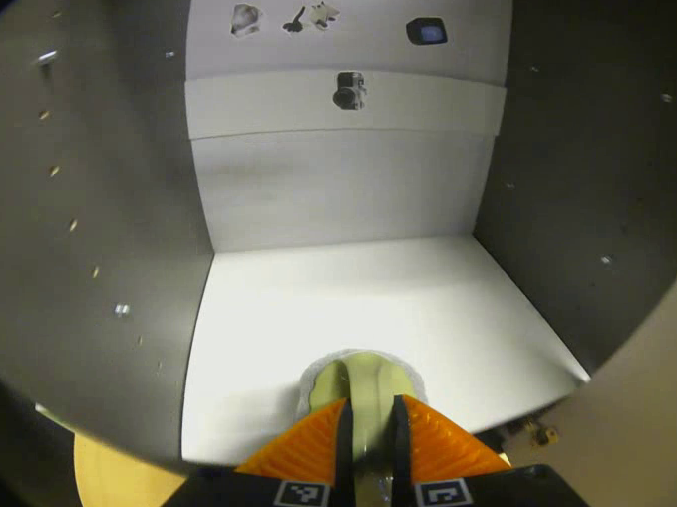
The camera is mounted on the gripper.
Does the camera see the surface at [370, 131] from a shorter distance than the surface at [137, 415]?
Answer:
nope
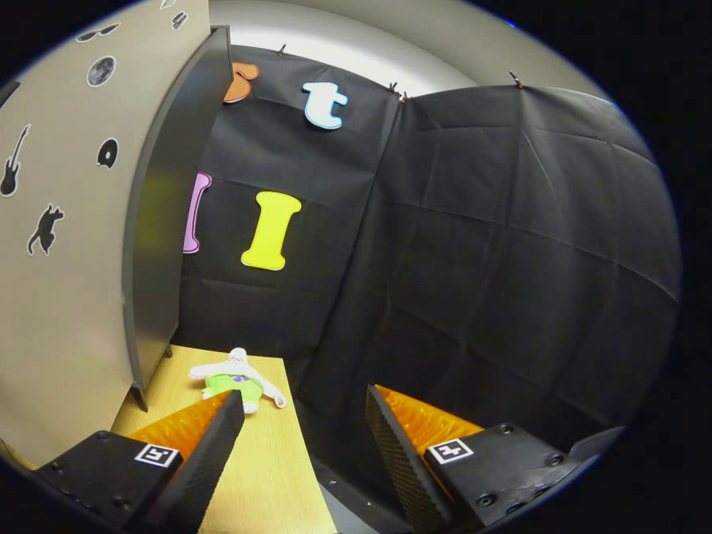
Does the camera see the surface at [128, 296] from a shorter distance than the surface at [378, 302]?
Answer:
yep
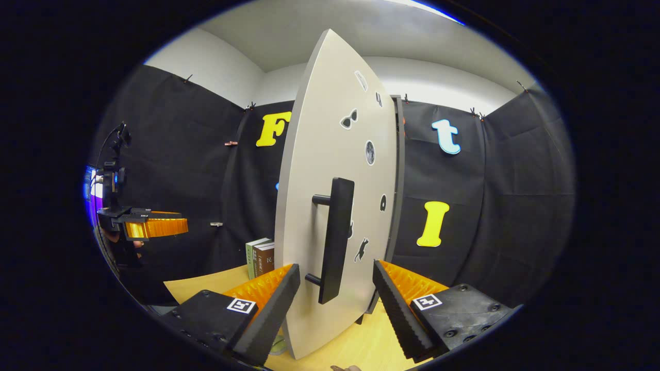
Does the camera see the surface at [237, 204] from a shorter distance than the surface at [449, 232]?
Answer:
nope
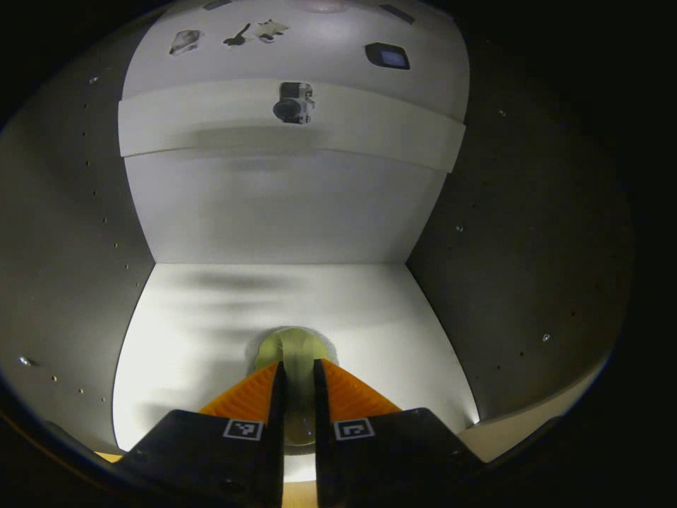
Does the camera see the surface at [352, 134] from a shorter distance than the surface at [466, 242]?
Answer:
yep
